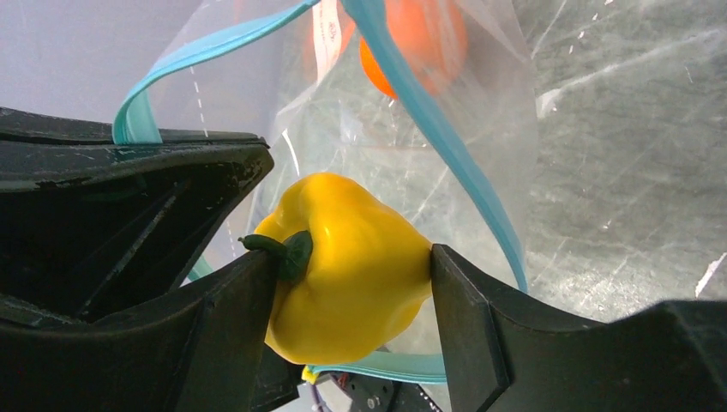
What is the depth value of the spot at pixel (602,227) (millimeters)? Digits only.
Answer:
214
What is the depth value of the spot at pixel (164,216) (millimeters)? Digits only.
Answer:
121
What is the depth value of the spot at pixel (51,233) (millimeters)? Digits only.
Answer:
99
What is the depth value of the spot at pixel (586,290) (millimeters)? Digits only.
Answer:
223
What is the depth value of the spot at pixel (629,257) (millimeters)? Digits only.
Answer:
204
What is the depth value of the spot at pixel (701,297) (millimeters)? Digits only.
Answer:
181
